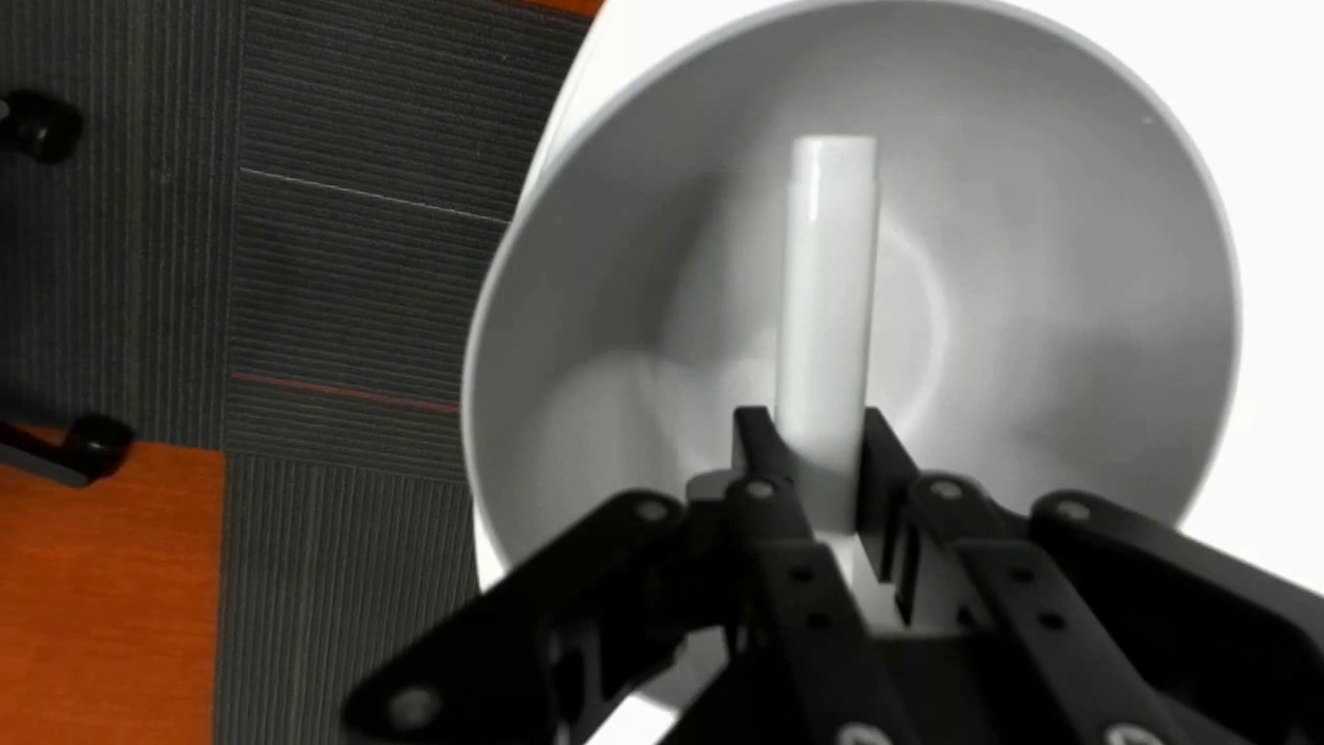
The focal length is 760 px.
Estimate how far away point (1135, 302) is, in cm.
18.7
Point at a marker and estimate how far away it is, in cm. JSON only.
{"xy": [832, 280], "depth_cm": 14.4}
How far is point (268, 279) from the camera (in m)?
0.890
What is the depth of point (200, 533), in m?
0.980
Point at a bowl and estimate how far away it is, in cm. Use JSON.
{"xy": [1126, 249], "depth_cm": 18.1}
